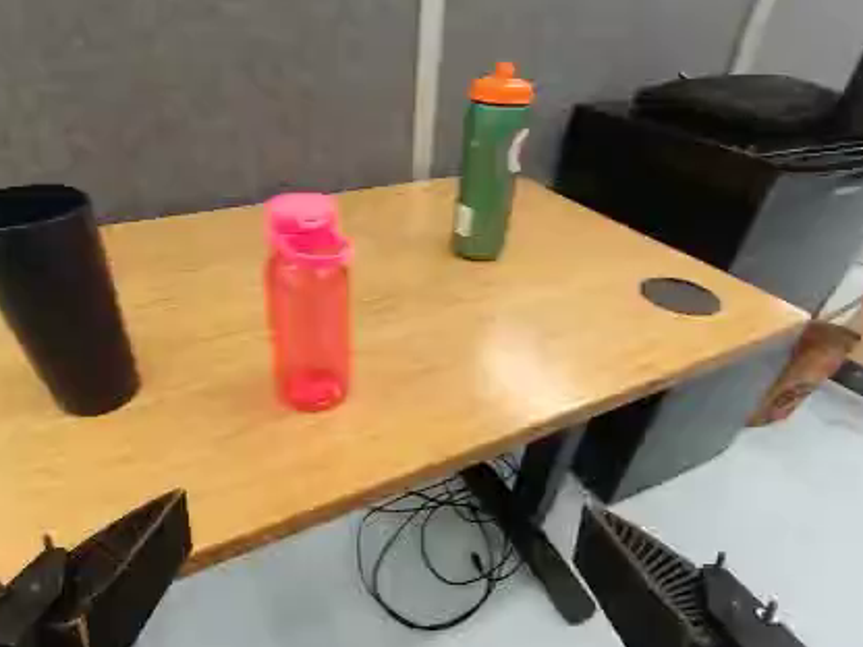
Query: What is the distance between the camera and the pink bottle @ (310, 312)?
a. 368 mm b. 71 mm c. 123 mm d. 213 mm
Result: a
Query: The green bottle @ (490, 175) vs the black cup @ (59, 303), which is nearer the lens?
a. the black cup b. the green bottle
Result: a
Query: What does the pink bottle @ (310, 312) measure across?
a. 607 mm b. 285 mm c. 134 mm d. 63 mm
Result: d
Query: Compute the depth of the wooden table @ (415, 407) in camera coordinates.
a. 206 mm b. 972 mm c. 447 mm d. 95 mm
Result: c
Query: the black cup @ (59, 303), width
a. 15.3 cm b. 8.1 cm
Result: b
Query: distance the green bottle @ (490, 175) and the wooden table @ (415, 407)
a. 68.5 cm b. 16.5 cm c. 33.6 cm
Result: c
